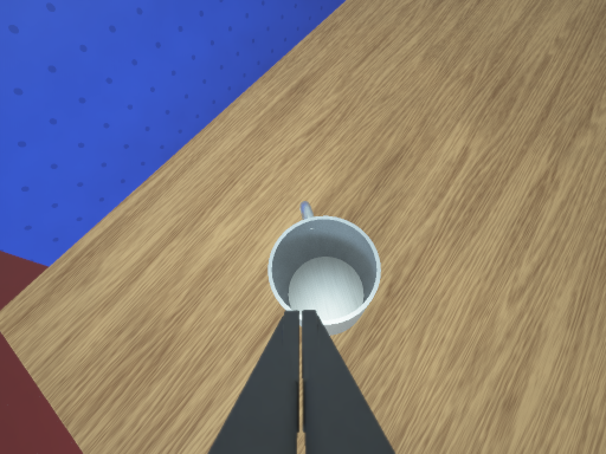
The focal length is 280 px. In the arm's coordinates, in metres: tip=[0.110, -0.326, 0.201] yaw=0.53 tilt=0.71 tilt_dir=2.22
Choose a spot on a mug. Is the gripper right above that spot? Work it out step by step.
Mug: pixel (324, 270)
Going straight down, the gripper lands at: (318, 347)
Offset right in the picture ≈ 0.011 m
Offset up in the picture ≈ 0.077 m
Picture right, in the arm's axes = (cos(yaw), sin(yaw)) = (cos(0.53), sin(0.53)) = (0.863, 0.506)
Picture up, in the arm's axes = (-sin(yaw), cos(yaw)) = (-0.506, 0.863)
Move = offset right × picture right + offset up × picture up = 0.011 × (0.863, 0.506) + 0.077 × (-0.506, 0.863) = (-0.029, 0.072) m
New position = tip + move = (0.110, -0.326) + (-0.029, 0.072) = (0.081, -0.254) m
Distance to move = √((-0.029)² + 0.072²) = 0.078 m
Lined up (within 0.02 m)? 0.078 ≥ 0.02, so no
